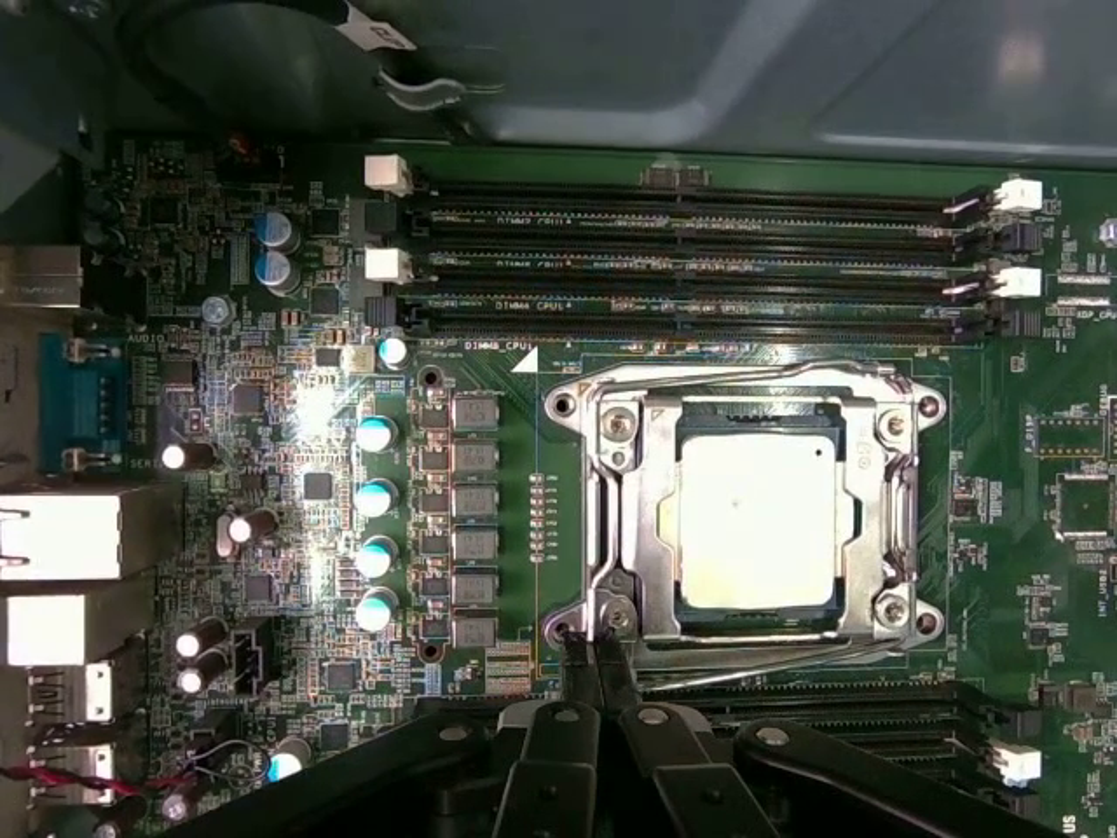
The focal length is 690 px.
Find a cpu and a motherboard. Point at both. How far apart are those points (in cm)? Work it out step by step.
Cpu: at (754, 522), depth ~ 16.9 cm
Motherboard: at (264, 522), depth ~ 16.3 cm
Offset across the image ~ 11.7 cm
Depth offset = 16.9 - 16.3 = 0.6 cm
Total distance = sqrt(offset across the image**2 + depth offset**2) = sqrt(11.7**2 + 0.6**2) = 11.7 cm
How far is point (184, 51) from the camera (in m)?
0.12
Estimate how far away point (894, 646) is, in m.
0.18
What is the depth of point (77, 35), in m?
0.12
